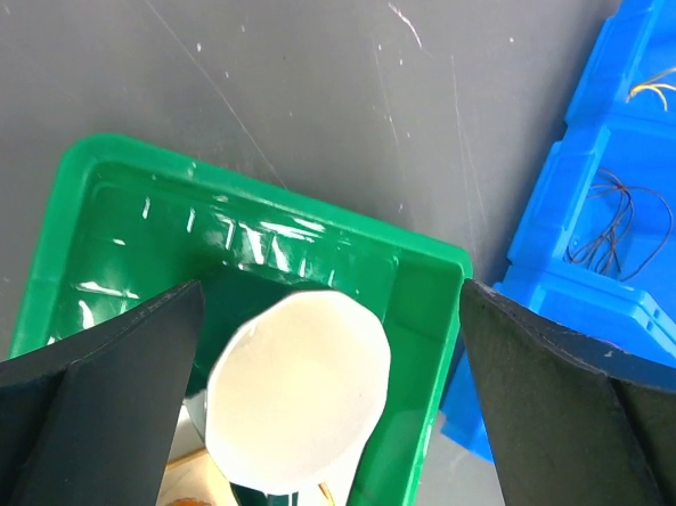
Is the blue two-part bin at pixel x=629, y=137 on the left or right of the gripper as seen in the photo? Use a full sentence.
Relative to the end effector, the blue two-part bin at pixel x=629, y=137 falls on the right.

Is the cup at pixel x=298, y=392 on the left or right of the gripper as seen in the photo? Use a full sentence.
Relative to the end effector, the cup at pixel x=298, y=392 falls on the left.

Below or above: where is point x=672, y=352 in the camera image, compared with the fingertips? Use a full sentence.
Point x=672, y=352 appears below the fingertips in the camera image.

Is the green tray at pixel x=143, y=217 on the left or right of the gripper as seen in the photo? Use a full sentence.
Relative to the end effector, the green tray at pixel x=143, y=217 falls on the left.

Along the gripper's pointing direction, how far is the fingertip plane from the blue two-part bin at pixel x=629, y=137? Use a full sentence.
The along-axis distance from the fingertips to the blue two-part bin at pixel x=629, y=137 works out to 22.9 cm.

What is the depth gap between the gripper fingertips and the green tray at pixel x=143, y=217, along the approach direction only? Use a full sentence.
Projected onto the approach axis, the distance from the fingertips to the green tray at pixel x=143, y=217 comes to 8.0 cm.

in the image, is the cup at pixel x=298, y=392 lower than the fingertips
Yes.

